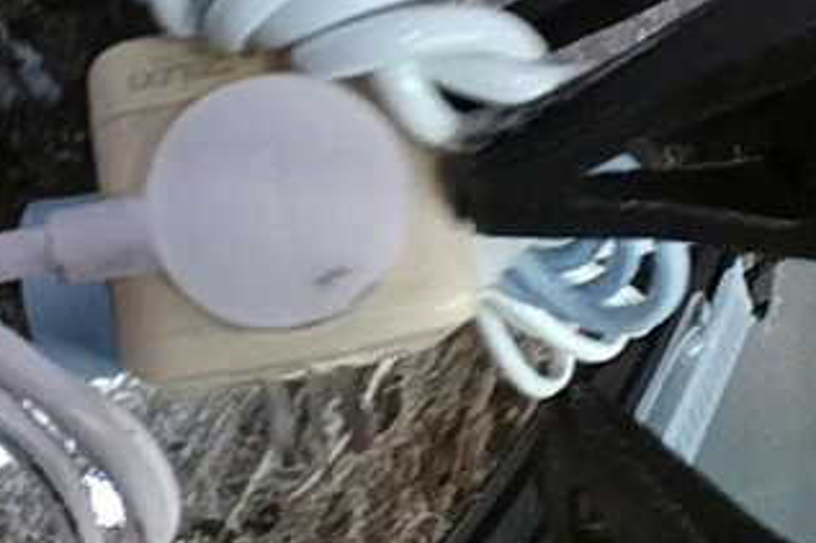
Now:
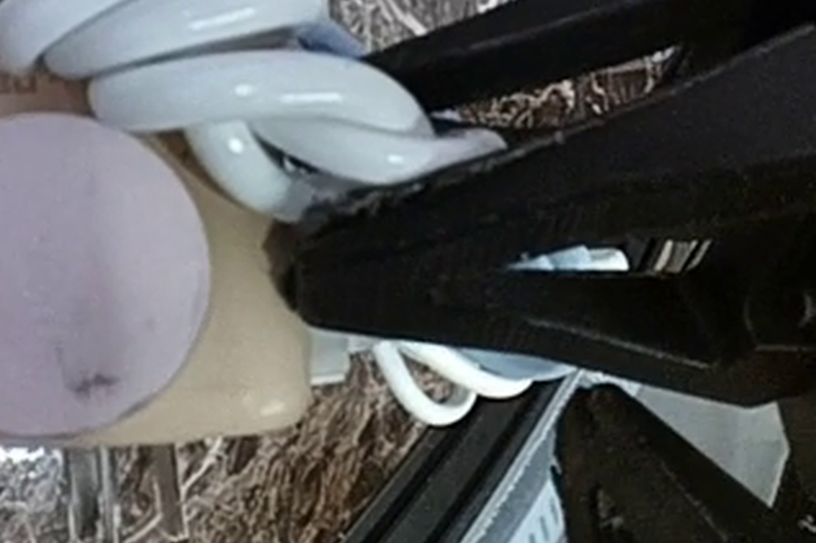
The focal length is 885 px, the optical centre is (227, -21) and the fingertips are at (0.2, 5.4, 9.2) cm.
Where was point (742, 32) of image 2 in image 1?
out of view
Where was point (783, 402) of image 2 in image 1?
out of view
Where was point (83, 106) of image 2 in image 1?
[288, 67]
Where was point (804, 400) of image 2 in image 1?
out of view
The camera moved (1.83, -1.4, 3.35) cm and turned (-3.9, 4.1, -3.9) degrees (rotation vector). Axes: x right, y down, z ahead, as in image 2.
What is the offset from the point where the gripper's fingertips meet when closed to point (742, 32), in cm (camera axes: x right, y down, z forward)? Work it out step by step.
Match in image 1: out of view, so can't triangulate
Depth by eye: about 9.6 cm
Right of the camera: about 6.3 cm
Down from the camera: about 0.6 cm
Offset = (right, down, depth) - fingertips = (6.3, 0.6, 9.6) - (0.2, 5.4, 9.2) = (6.1, -4.8, 0.4) cm
Is that point where the fingertips would close? no
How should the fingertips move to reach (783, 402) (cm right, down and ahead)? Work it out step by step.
Match in image 1: out of view, so can't triangulate
Depth by eye: about 10.5 cm
Right of the camera: about 8.4 cm
Down from the camera: about 6.4 cm
Offset = (right, down, depth) - fingertips = (8.4, 6.4, 10.5) - (0.2, 5.4, 9.2) = (8.2, 1.0, 1.3) cm
Is that point where the fingertips would close? no
